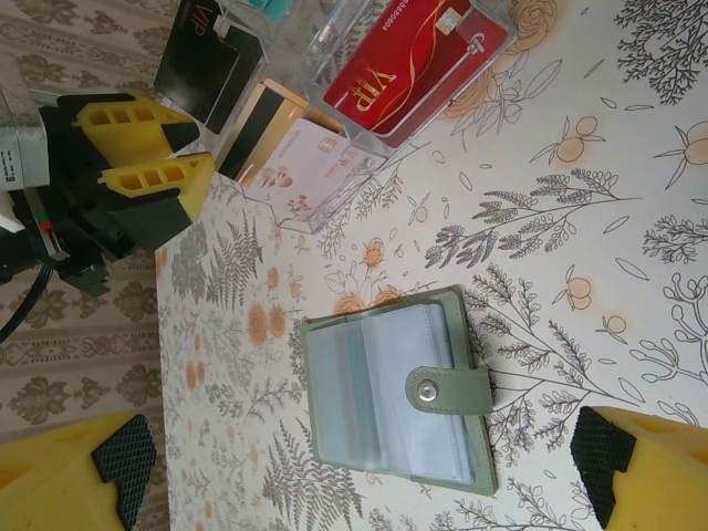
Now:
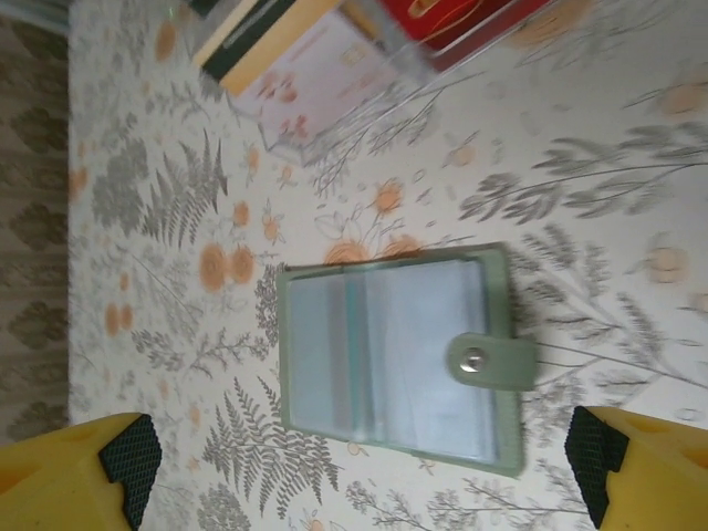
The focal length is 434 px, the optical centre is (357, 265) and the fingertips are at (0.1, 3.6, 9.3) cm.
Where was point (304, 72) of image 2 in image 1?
[293, 163]
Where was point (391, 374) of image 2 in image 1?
[386, 408]
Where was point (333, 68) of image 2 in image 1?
[314, 156]
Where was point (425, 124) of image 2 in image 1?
[392, 190]
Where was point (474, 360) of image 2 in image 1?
[427, 390]
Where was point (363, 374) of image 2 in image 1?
[367, 409]
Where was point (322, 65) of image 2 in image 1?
[305, 156]
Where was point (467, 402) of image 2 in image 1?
[443, 428]
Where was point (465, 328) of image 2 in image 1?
[434, 362]
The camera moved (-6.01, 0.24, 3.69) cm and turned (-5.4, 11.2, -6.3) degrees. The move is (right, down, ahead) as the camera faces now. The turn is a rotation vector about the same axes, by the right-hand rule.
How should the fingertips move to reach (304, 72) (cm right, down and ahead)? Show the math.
In image 1: (293, 163)
Lens distortion: small
Without the rotation = (293, 163) rotated by (5.4, -11.2, 6.3) degrees = (215, 101)
Parallax in x = 215 - 304 = -89 px
Pixels from centre = 215 - 357 = -142 px
Depth = (focal length × move right - pixels from centre × move ahead) / parallax = (434 × (-6.01) - (-142) × 3.69) / (-89) = (-2608.34 - (-523.98)) / (-89) = -2084.36 / (-89) = 23.4 cm
Right of the camera = (x - centre x) × depth / focal length = (304 - 357) × 23.4 / 434 = -2.9 cm
Down from the camera = (y - centre y) × depth / focal length = (72 - 265) × 23.4 / 434 = -10.4 cm
Offset = (right, down, depth) - fingertips = (-2.9, -10.4, 23.4) - (0.1, 3.6, 9.3) = (-3.0, -14.0, 14.1) cm
Between the fingers? no
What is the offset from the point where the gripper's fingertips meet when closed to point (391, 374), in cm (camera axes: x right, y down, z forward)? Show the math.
In image 1: (386, 408)
Lens distortion: small
Without the rotation = (386, 408) rotated by (5.4, -11.2, 6.3) degrees = (288, 363)
Parallax in x = 288 - 391 = -103 px
Pixels from centre = 288 - 357 = -69 px
Depth = (focal length × move right - pixels from centre × move ahead) / parallax = (434 × (-6.01) - (-69) × 3.69) / (-103) = (-2608.34 - (-254.61)) / (-103) = -2353.73 / (-103) = 22.9 cm
Right of the camera = (x - centre x) × depth / focal length = (391 - 357) × 22.9 / 434 = 1.8 cm
Down from the camera = (y - centre y) × depth / focal length = (374 - 265) × 22.9 / 434 = 5.8 cm
Offset = (right, down, depth) - fingertips = (1.8, 5.8, 22.9) - (0.1, 3.6, 9.3) = (1.7, 2.2, 13.6) cm
Between the fingers? no
